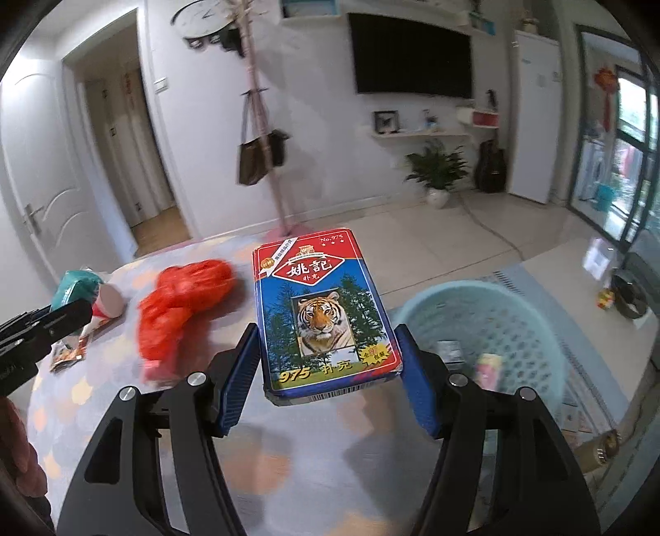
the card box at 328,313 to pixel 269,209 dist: 176.0 cm
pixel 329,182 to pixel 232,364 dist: 181.6 cm
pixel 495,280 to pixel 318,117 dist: 142.9 cm
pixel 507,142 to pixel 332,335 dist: 279.2 cm
